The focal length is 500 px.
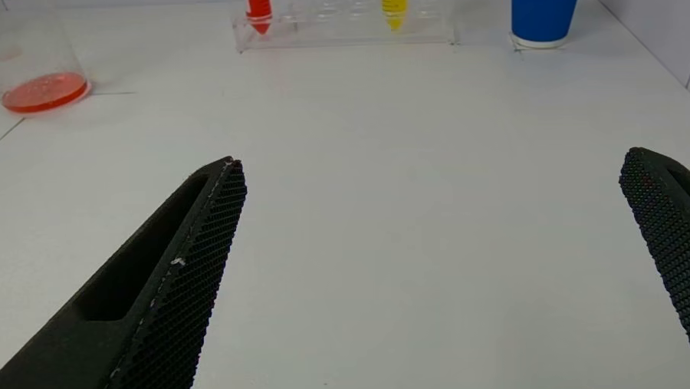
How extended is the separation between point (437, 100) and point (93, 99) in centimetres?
32.3

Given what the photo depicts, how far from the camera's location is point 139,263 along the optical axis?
95 mm

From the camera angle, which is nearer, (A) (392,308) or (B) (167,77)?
(A) (392,308)

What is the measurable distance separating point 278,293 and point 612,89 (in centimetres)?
34.6

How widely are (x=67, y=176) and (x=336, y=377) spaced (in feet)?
0.904

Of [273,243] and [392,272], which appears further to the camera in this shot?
[273,243]

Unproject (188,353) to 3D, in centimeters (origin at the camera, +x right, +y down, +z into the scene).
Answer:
(-2.8, 2.9, 9.5)

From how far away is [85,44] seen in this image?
1.995ft

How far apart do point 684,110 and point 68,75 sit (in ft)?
1.793

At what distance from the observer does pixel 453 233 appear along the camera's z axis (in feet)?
1.002

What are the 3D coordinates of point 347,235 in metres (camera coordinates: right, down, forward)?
(0.002, 0.026, 0.313)

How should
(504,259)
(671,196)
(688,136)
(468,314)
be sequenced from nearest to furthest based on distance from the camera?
(671,196)
(468,314)
(504,259)
(688,136)

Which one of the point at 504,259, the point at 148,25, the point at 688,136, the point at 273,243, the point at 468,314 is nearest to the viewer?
the point at 468,314

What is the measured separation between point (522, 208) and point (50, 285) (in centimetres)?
28.9

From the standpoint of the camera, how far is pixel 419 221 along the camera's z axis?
1.042ft

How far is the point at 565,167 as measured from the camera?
345mm

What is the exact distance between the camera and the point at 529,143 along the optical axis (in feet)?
1.220

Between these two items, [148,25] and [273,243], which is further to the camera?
[148,25]

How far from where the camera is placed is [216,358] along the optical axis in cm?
25.5

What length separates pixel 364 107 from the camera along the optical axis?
1.439 ft

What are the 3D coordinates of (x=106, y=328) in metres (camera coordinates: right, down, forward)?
(-0.036, 0.020, 0.079)

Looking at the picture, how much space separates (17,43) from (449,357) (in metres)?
0.435

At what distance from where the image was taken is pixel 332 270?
292 millimetres
